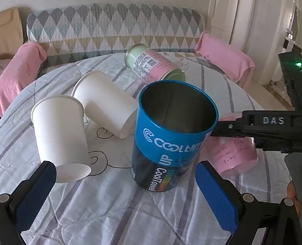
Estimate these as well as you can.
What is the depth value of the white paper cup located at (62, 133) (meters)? 0.154 metres
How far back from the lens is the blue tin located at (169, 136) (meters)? 0.111 metres
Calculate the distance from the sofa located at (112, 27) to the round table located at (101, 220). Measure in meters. 1.280 metres
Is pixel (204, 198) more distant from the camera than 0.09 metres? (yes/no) Yes
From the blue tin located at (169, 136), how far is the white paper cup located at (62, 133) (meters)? 0.111 metres
